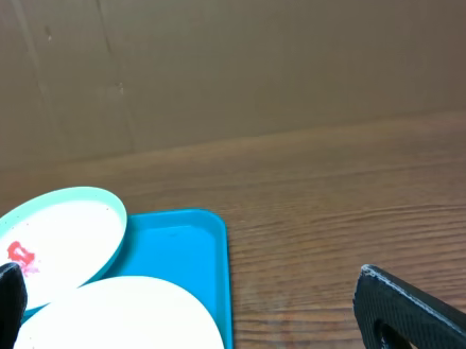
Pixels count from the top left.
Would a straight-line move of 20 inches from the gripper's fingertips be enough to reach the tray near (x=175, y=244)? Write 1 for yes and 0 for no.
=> 1
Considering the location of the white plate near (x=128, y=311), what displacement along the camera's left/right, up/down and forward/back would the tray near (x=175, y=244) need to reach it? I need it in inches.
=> 1.5 left, 1.6 down and 3.0 back
